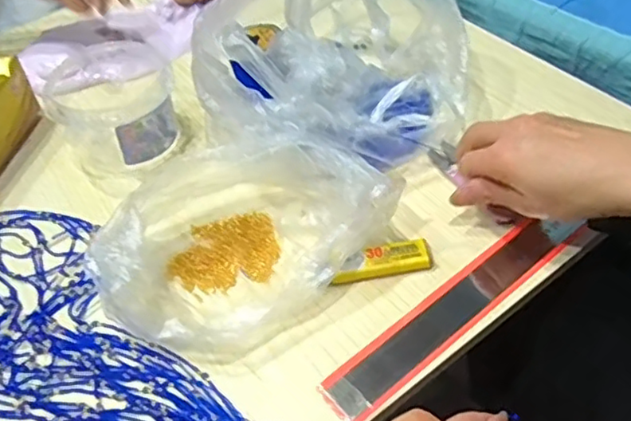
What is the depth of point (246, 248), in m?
0.38
